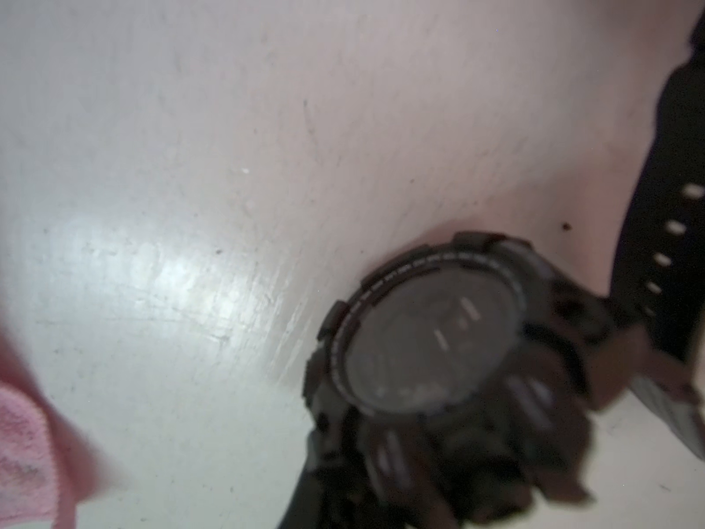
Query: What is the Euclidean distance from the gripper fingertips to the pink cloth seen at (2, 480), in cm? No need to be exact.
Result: ~13 centimeters
